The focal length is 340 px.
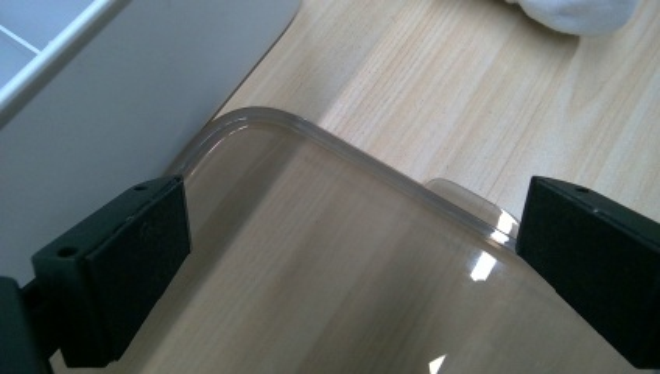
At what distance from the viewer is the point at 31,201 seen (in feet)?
0.31

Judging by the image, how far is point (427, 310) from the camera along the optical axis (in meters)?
0.13

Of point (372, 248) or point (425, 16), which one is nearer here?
point (372, 248)

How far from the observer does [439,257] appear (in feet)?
0.45

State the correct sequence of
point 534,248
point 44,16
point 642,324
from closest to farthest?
point 642,324 → point 534,248 → point 44,16

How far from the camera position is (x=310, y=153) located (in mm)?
153

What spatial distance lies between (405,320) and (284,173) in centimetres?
7.8

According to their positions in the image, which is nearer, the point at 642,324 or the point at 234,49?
the point at 642,324

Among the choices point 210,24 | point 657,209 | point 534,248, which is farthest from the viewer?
point 657,209

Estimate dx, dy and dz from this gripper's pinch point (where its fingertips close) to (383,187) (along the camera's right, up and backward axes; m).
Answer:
(0.014, 0.002, -0.036)

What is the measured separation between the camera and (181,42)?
112mm

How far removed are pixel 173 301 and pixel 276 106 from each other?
0.313 ft

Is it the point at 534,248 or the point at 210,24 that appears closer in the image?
the point at 534,248

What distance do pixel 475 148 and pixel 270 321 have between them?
0.12 meters

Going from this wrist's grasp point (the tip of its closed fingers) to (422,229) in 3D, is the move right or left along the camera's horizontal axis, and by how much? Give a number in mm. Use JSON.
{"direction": "right", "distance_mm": 29}

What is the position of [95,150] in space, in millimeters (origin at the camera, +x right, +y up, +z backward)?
(-73, 11, -105)

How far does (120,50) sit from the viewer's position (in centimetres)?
9.3

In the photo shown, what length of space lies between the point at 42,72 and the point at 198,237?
8.1 cm

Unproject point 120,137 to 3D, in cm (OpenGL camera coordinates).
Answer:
(-6.9, 1.6, -11.2)

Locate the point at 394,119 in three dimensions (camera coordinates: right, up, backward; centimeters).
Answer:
(3.0, 3.2, -15.7)

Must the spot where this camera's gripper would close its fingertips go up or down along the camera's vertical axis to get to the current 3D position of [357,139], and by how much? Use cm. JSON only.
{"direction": "up", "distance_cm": 2.4}

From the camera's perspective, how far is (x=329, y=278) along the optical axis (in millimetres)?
136

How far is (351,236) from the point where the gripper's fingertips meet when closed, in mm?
35

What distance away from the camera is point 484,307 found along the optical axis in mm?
131

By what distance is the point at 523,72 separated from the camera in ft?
0.54

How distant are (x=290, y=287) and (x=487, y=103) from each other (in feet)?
0.40
